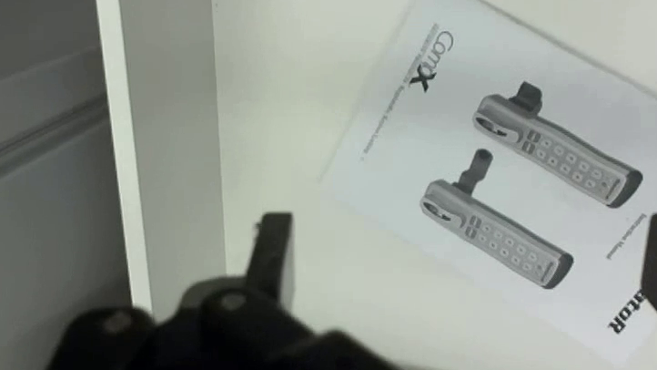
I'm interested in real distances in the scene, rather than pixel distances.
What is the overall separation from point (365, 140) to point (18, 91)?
0.228m

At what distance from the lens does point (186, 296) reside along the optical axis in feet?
1.428

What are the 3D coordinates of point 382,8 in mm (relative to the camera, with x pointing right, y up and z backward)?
(31, 100, -373)

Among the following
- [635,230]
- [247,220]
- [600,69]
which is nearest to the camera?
[600,69]

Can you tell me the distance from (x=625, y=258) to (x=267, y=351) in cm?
33.8

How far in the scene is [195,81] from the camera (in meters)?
0.410

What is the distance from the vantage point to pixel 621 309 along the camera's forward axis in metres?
0.400

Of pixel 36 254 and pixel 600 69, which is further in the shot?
pixel 36 254

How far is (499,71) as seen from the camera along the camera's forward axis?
0.363 meters

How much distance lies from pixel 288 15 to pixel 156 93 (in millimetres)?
91

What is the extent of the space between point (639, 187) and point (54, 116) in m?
0.379

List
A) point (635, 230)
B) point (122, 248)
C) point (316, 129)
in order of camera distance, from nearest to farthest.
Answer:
1. point (635, 230)
2. point (316, 129)
3. point (122, 248)

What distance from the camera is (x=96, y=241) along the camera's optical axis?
532 millimetres

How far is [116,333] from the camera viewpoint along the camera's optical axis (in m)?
0.107

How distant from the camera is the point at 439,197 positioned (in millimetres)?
408

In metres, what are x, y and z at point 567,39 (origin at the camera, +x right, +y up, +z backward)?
(0.126, 0.077, -0.347)

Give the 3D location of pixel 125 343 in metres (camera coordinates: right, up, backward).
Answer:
(-0.032, -0.025, -0.106)

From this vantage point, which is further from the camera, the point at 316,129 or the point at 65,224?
the point at 65,224

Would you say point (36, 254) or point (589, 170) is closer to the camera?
point (589, 170)

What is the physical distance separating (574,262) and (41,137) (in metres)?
0.358

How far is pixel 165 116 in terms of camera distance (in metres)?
0.386

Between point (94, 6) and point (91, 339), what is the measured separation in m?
0.594

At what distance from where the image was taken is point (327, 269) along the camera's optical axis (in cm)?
46.2
